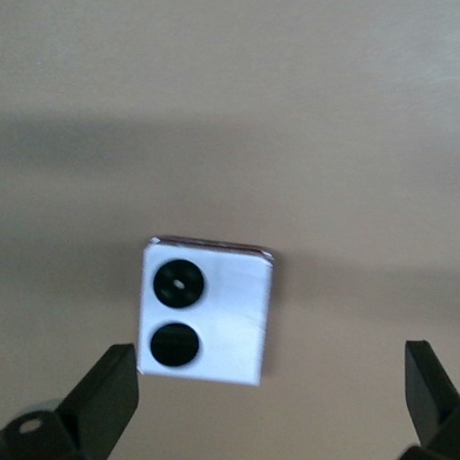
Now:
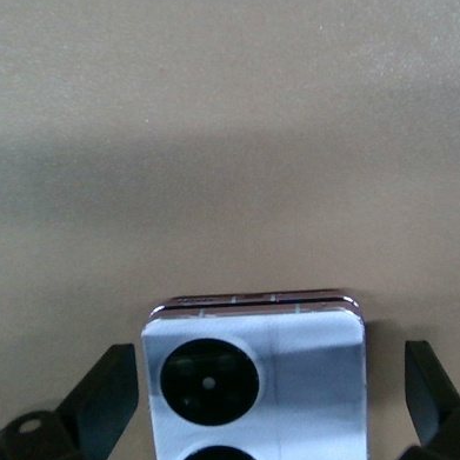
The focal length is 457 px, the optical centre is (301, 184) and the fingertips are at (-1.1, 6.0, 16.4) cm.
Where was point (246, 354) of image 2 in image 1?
[201, 272]
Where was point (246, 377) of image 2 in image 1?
[199, 284]
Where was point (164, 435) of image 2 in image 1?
[148, 311]
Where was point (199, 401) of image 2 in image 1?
[171, 293]
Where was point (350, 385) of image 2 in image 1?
[258, 299]
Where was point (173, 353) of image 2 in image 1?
[161, 264]
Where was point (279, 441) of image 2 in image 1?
[212, 325]
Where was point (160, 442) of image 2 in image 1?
[145, 315]
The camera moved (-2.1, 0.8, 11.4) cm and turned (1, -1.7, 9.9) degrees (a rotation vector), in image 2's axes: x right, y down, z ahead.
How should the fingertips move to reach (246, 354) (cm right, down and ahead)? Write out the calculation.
Same point in image 1: (201, 272)
Lens distortion: small
With the camera's turn undone = (201, 272) rotated by (-1, 1.7, -9.9) degrees = (232, 294)
Disparity in y = 294 − 354 = -60 px
Pixels from centre = 294 − 184 = 110 px
Depth = (focal length × move down − pixels from centre × move ahead) / disparity = (457 × 0.8 − 110 × 11.4) / (-60) = (365.6 − 1254) / (-60) = -888.4 / (-60) = 14.8 cm
Right of the camera = (x − centre x) × depth / focal length = (246 − 301) × 14.8 / 457 = -1.8 cm
Down from the camera = (y − centre y) × depth / focal length = (354 − 184) × 14.8 / 457 = 5.5 cm
Offset = (right, down, depth) − fingertips = (-1.8, 5.5, 14.8) − (-1.1, 6.0, 16.4) = (-0.7, -0.5, -1.6) cm
Between the fingers? yes
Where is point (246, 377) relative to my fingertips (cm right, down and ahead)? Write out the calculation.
Same point in image 1: (199, 284)
Lens distortion: small
With the camera's turn undone = (199, 284) rotated by (-1, 1.7, -9.9) degrees = (232, 307)
Disparity in y = 307 − 377 = -70 px
Pixels from centre = 307 − 184 = 123 px
Depth = (focal length × move down − pixels from centre × move ahead) / disparity = (457 × 0.8 − 123 × 11.4) / (-70) = (365.6 − 1402.2) / (-70) = -1036.6 / (-70) = 14.8 cm
Right of the camera = (x − centre x) × depth / focal length = (246 − 301) × 14.8 / 457 = -1.8 cm
Down from the camera = (y − centre y) × depth / focal length = (377 − 184) × 14.8 / 457 = 6.3 cm
Offset = (right, down, depth) − fingertips = (-1.8, 6.3, 14.8) − (-1.1, 6.0, 16.4) = (-0.7, 0.3, -1.6) cm
Between the fingers? yes
